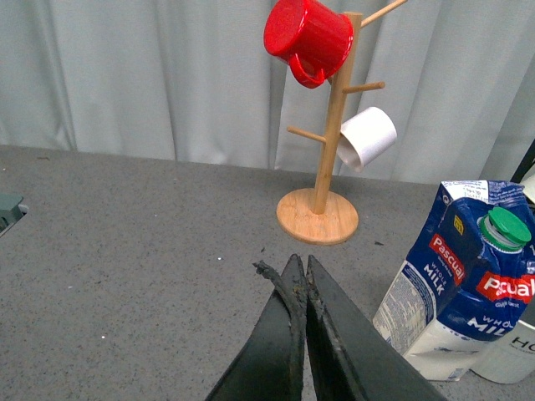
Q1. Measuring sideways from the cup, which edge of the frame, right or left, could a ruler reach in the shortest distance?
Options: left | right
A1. right

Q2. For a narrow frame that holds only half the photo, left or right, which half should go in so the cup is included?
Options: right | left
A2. right

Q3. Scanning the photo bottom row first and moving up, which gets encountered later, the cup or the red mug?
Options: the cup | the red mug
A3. the red mug

